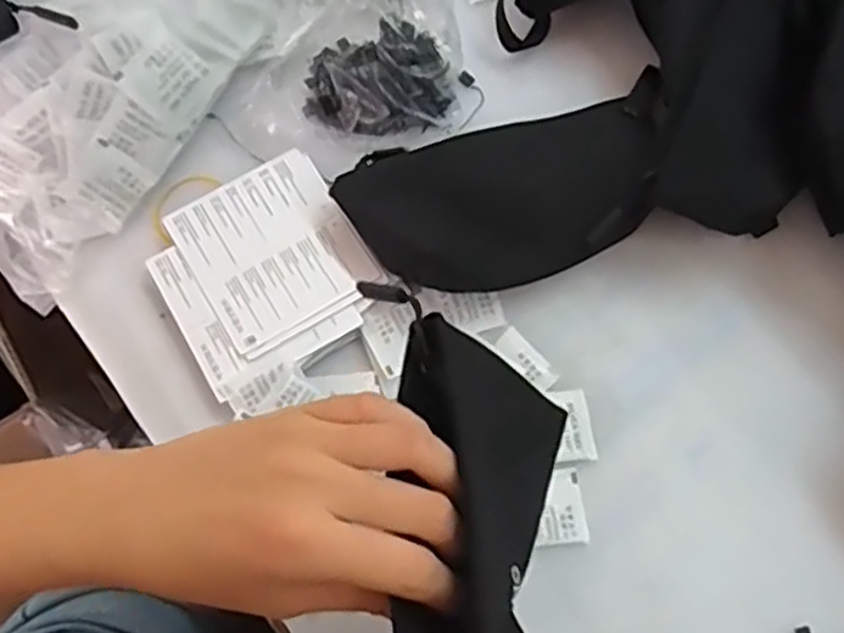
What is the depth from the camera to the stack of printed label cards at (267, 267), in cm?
45.0
